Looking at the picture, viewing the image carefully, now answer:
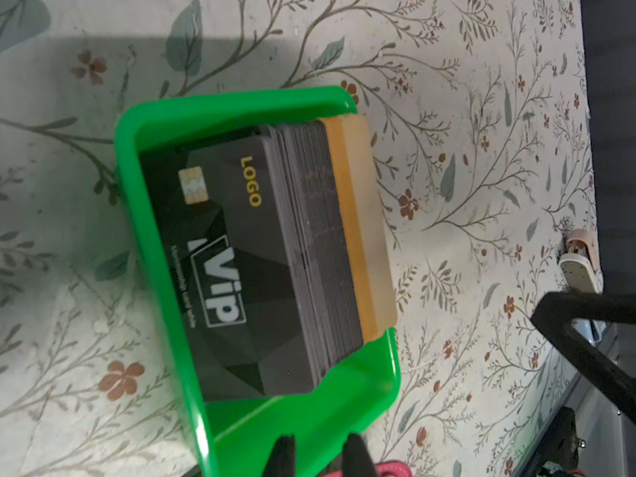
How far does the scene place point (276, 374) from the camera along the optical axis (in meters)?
0.146

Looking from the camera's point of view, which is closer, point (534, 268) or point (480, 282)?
point (480, 282)

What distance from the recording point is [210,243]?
14.0 cm

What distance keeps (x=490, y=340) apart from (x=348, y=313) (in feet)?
0.732

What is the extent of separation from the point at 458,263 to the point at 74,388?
24.4 centimetres

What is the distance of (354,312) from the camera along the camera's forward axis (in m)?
0.159

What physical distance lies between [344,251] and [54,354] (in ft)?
0.336

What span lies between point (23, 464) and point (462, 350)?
0.869 ft

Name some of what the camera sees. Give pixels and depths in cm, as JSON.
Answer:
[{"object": "credit cards", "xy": [239, 266], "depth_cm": 13.9}, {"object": "small green tray", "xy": [288, 423], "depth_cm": 17.4}]

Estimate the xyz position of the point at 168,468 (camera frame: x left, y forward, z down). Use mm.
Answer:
(58, 159, 83)

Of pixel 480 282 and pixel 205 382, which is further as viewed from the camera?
pixel 480 282

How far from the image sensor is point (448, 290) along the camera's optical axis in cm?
29.0

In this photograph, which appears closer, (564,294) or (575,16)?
(564,294)

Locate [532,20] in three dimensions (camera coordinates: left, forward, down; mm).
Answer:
(-197, 372, -188)

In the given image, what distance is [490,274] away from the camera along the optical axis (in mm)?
330

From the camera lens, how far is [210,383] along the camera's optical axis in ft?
0.498

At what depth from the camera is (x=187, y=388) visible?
0.394ft

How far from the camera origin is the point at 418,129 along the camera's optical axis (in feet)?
0.856
